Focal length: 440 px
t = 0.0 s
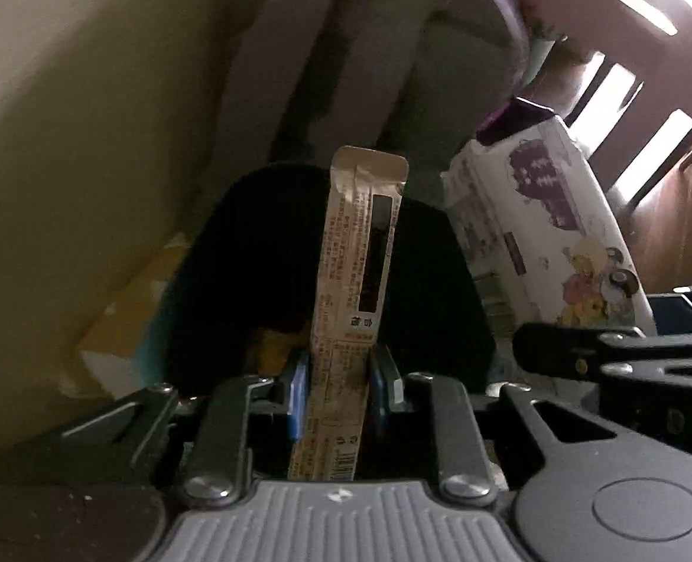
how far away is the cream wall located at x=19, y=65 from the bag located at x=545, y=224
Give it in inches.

about 15.3 inches

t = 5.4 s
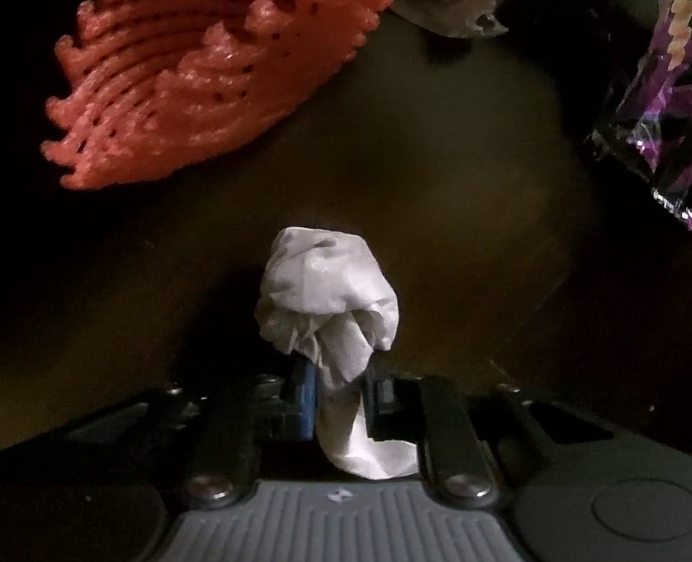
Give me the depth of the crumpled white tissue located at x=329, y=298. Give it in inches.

about 4.5 inches

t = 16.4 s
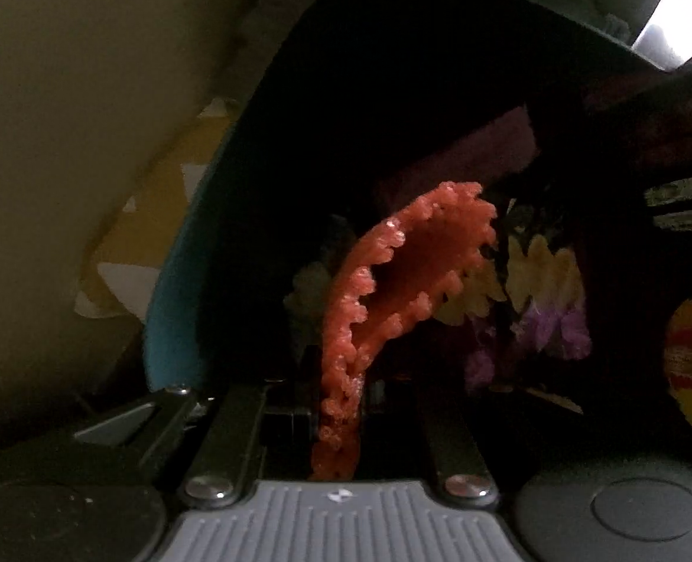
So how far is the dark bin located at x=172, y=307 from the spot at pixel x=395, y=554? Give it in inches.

about 4.8 inches

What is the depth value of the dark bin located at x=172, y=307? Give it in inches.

about 5.8 inches

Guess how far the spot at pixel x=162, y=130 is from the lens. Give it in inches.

about 16.0 inches

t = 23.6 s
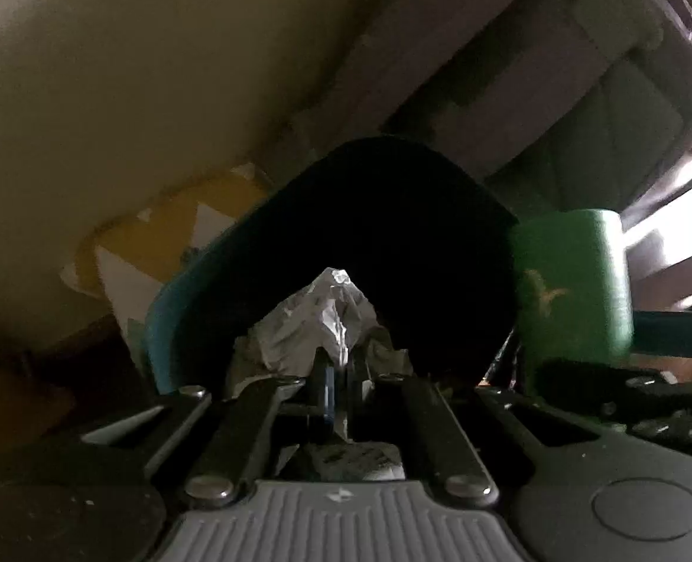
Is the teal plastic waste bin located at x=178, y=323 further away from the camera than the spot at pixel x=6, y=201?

nope

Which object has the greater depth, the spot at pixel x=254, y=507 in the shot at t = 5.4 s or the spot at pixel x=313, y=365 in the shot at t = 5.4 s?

the spot at pixel x=313, y=365 in the shot at t = 5.4 s

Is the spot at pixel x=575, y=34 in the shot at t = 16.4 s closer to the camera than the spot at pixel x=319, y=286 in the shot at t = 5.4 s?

nope

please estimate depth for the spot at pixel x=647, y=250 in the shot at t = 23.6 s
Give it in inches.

about 43.7 inches

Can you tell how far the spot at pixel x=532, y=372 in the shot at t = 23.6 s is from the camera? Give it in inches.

about 6.2 inches

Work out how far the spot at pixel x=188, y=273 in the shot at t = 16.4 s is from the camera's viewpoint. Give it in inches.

about 6.0 inches

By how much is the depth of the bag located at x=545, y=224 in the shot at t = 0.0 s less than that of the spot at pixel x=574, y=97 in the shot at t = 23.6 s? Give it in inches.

4.3 inches

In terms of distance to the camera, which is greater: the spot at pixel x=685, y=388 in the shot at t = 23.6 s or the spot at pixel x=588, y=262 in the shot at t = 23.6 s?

the spot at pixel x=588, y=262 in the shot at t = 23.6 s

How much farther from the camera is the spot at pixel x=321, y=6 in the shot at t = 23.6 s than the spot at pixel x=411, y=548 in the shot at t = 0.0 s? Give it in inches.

12.4 inches

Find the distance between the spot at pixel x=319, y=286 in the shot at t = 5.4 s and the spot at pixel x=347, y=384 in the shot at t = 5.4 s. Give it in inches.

about 1.2 inches

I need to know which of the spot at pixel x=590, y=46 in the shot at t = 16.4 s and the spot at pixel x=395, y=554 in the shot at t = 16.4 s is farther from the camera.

the spot at pixel x=590, y=46 in the shot at t = 16.4 s

